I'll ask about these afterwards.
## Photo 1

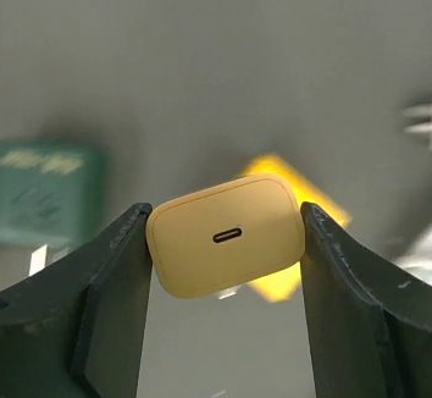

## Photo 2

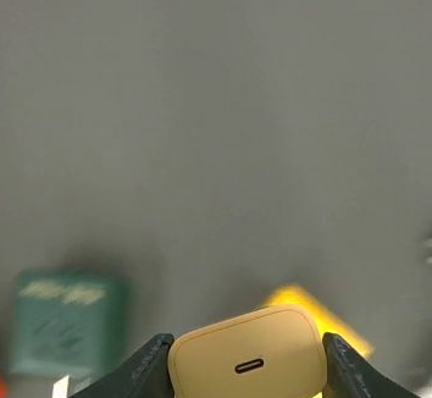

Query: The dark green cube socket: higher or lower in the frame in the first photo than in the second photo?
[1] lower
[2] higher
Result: [2] higher
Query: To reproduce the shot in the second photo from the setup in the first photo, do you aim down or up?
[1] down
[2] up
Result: [2] up
